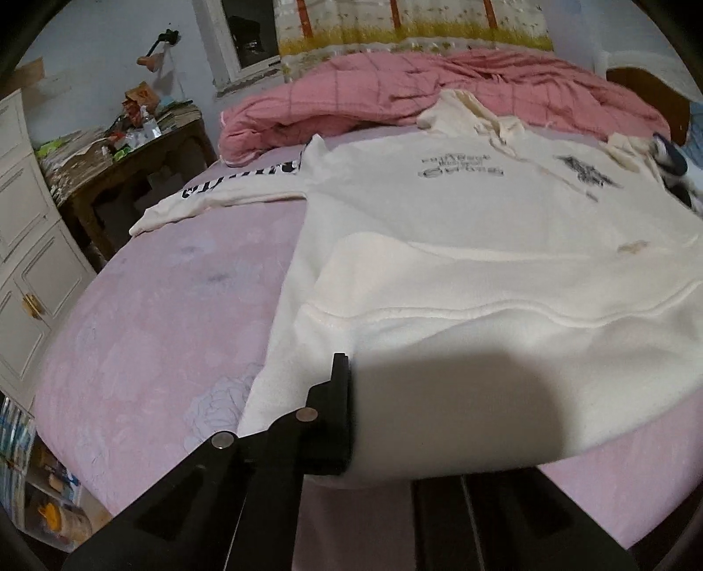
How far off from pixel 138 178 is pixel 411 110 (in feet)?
4.280

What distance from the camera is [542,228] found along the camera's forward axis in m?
0.172

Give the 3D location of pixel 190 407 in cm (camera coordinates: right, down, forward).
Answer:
(-9.5, 6.8, 13.1)

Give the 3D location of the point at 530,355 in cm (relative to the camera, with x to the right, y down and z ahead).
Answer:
(8.3, 2.8, 10.2)

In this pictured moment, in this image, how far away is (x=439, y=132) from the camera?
0.423m

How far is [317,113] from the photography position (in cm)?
54.1

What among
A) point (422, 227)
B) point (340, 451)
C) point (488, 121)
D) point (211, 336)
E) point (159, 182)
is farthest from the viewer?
point (159, 182)

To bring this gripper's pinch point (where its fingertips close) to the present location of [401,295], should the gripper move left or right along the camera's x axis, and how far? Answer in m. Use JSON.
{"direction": "right", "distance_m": 0.029}

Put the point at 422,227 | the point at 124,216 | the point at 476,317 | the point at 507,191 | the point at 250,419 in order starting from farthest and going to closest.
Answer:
the point at 124,216, the point at 507,191, the point at 422,227, the point at 476,317, the point at 250,419

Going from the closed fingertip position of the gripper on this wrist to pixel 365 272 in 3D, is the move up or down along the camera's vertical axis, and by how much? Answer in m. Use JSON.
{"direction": "up", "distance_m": 0.048}

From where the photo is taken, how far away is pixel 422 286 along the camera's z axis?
6.05 inches

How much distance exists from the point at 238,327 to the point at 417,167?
29.3cm

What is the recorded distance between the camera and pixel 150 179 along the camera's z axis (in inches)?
42.93

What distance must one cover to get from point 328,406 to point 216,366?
0.110 m

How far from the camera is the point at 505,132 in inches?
15.42

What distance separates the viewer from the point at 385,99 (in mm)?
552

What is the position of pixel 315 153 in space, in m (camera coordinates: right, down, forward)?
(-0.055, -0.226, 0.396)

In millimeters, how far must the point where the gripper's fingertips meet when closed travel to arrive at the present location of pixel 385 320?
28

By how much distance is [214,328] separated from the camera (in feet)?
0.586

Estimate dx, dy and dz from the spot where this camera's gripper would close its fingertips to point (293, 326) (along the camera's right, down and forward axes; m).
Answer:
(-0.030, -0.017, 0.015)

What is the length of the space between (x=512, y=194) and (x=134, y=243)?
631 millimetres

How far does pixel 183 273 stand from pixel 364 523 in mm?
280

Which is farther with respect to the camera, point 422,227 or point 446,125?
point 446,125

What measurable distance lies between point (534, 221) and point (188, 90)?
1.739m

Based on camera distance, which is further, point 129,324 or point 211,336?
point 129,324

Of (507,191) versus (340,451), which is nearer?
(340,451)

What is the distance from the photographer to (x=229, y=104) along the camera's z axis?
3.614 feet
